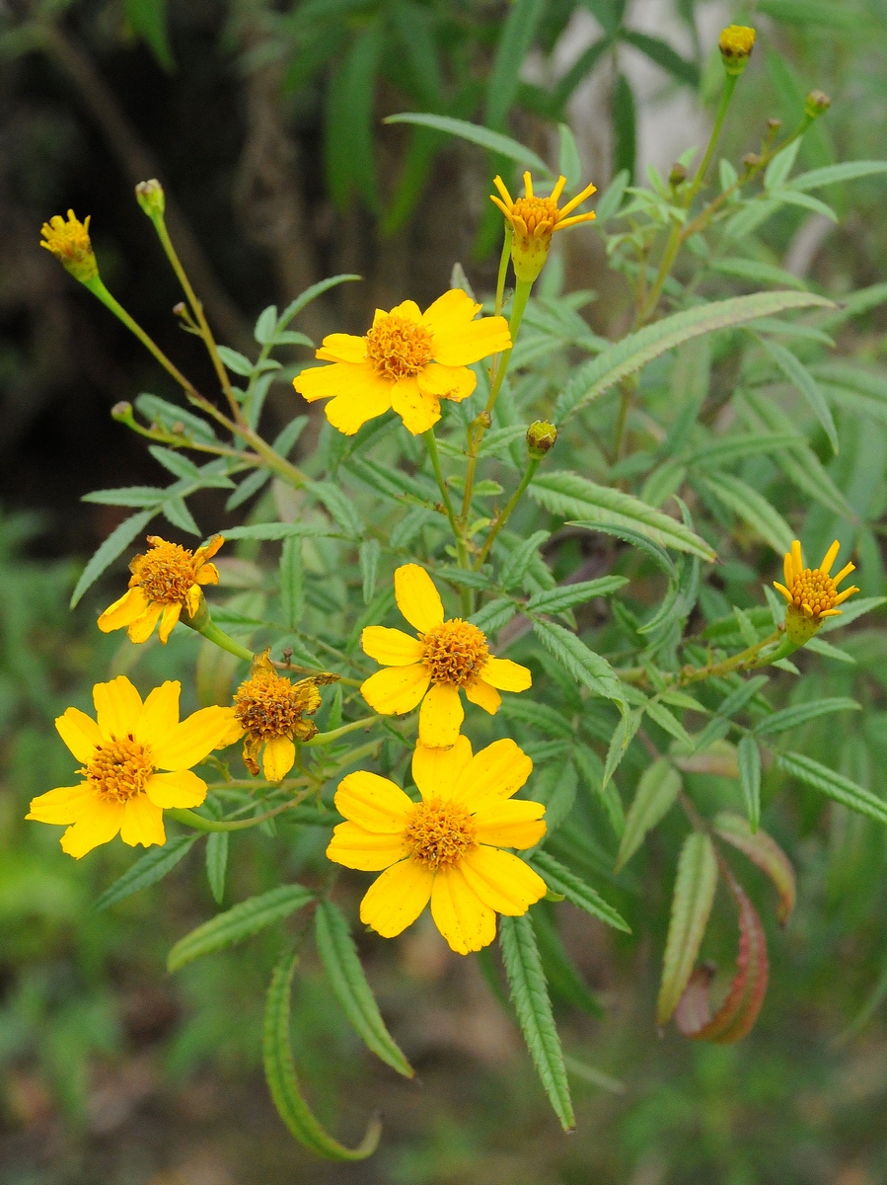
The flower center disc at <439, 833> measures 0.4 in across.
The object referred to as the flower petal at <461, 912> is roughly 0.5 in long.
The estimate for the length of the green leaf at <668, 339> is 1.9 in.
